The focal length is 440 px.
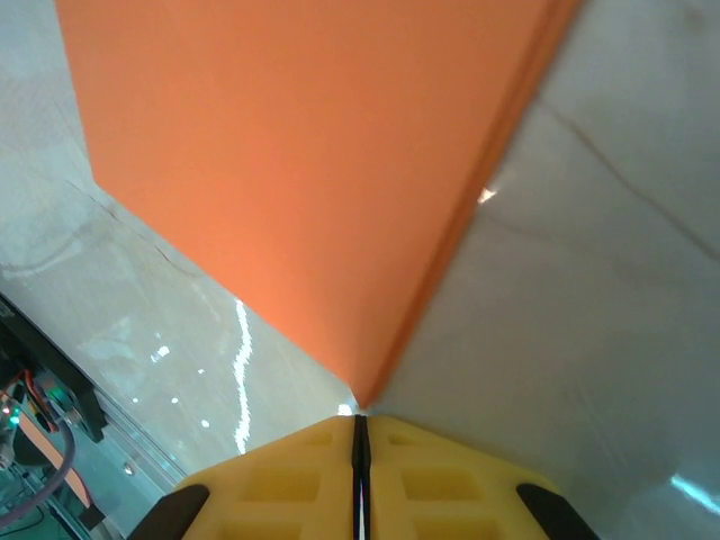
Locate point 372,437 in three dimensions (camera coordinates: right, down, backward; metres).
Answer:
(0.003, 0.029, -0.078)

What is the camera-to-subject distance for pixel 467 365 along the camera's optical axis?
0.071m

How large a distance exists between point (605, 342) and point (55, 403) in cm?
34.1

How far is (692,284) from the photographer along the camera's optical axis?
1.81 inches

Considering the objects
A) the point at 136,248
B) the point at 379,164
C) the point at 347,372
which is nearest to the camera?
the point at 379,164

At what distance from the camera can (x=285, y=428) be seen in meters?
0.125

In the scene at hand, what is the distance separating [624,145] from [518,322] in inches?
1.06

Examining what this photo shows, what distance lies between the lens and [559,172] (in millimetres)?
49

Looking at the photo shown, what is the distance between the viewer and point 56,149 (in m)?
0.124

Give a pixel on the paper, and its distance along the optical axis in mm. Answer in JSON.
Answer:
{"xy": [293, 169], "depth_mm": 71}

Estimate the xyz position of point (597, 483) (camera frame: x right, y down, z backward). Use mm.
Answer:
(37, 32, -67)

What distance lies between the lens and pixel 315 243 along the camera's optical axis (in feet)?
0.250

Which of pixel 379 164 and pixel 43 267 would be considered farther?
pixel 43 267

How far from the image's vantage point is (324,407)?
0.346 feet

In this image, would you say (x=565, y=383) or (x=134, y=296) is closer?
(x=565, y=383)

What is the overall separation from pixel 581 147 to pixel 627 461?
46 mm

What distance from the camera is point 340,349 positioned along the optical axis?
88mm
